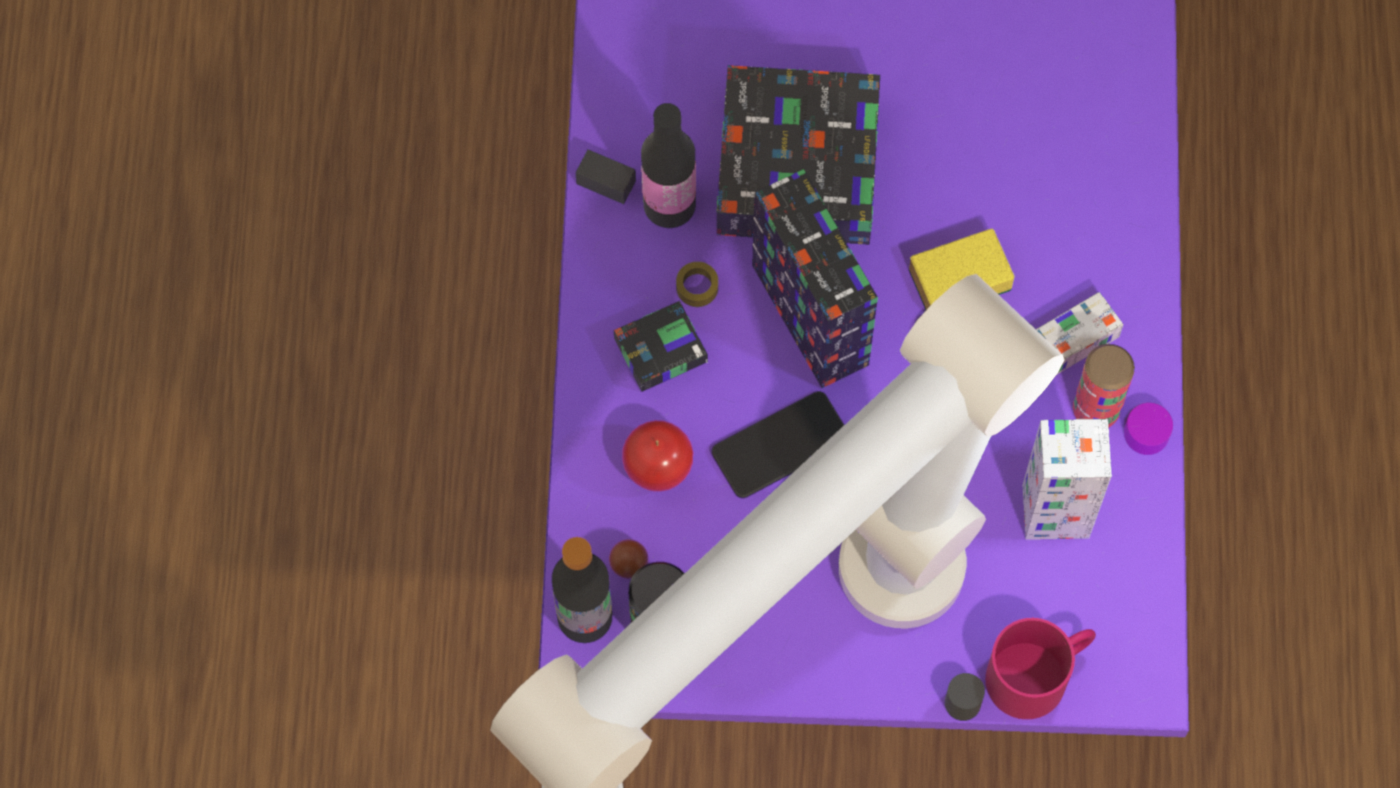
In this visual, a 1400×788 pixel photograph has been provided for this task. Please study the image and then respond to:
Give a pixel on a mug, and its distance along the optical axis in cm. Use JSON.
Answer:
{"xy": [1032, 666], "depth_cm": 342.3}

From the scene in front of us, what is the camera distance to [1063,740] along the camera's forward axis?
4.34 metres

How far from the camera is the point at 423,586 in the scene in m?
4.42

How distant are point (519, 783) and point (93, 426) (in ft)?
2.63

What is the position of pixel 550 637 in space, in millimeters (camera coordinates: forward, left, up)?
(3440, 161, -263)

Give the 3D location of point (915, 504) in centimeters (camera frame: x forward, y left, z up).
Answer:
(319.0, -21.6, -11.1)

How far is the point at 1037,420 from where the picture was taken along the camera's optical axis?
3.53 meters

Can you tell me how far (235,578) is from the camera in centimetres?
442.5

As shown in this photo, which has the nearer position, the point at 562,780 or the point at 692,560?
the point at 562,780

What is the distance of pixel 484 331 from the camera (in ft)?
14.94

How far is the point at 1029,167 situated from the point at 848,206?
233 mm

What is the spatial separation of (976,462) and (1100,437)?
224 millimetres

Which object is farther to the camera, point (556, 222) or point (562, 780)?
point (556, 222)

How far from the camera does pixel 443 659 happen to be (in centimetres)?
438.3

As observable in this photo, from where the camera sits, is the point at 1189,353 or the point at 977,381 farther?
the point at 1189,353

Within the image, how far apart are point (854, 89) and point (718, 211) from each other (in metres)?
0.21

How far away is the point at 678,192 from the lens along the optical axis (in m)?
3.52

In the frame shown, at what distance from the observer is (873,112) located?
11.779 feet
